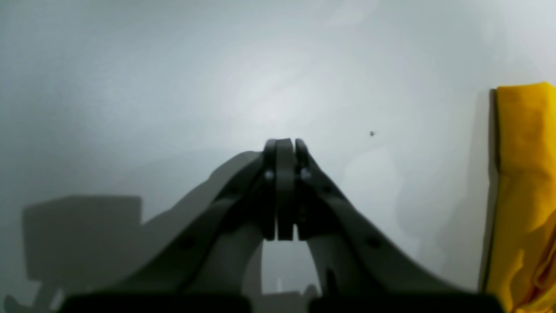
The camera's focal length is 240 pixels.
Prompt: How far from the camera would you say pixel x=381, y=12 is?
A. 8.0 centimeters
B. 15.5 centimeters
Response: B

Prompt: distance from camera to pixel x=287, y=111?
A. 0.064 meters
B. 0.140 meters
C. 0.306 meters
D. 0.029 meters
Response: B

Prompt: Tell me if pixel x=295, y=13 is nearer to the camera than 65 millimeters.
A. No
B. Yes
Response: A

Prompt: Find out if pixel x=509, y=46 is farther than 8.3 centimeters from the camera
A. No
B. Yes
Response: B

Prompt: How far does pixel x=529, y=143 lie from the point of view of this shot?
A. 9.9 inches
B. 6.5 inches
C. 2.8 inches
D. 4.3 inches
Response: B

